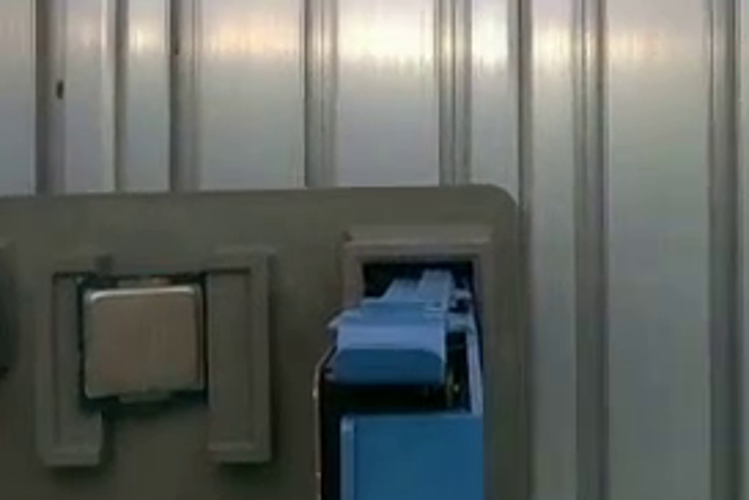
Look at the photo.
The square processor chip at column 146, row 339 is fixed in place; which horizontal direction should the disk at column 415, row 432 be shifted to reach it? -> left
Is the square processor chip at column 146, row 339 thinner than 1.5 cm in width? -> no
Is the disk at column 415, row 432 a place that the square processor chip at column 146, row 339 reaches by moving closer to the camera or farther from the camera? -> closer
